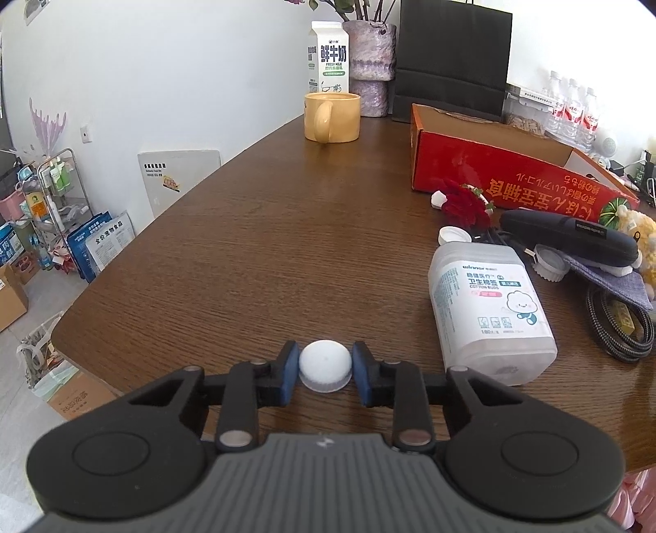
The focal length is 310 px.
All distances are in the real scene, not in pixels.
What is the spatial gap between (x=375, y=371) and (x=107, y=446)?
0.09 m

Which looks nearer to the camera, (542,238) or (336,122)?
(542,238)

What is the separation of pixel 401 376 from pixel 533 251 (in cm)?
22.5

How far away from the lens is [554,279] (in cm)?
21.9

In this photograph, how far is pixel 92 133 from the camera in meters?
0.99

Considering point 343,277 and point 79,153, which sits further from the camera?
point 79,153

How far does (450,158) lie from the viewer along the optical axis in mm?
292

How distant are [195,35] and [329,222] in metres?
0.90

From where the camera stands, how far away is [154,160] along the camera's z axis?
1.01 metres

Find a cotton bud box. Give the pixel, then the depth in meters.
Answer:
[490, 304], 0.146 meters

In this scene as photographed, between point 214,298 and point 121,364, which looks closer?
point 121,364

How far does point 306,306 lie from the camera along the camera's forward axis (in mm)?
203

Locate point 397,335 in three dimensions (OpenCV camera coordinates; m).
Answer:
(0.044, 0.038, 0.184)

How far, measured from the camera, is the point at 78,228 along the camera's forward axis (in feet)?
3.81

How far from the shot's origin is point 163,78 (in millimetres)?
788

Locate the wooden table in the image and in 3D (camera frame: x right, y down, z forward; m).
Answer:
[263, 230], at (-0.058, -0.040, 0.272)

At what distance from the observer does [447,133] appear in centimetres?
46.8

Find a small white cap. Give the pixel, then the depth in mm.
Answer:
[325,365], 152 mm

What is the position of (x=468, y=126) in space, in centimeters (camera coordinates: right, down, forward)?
(24.8, -25.7, 44.8)

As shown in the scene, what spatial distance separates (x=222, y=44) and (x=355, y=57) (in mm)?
453
